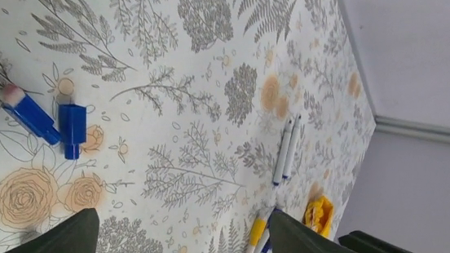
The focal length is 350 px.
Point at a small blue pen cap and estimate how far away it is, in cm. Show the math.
Location: (70, 113)
Edge pixels: (72, 104), (72, 159)
Size in pixels = 159 - 104 = 55 px
Physical size ≈ 3.4 cm
Depth = focal length * physical size / size in pixels = 350 * 3.4 / 55 = 21.6 cm
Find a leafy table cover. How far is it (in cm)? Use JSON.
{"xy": [192, 57], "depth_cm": 28.9}
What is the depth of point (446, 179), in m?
0.75
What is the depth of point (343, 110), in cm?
61.1
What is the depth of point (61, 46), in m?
0.20
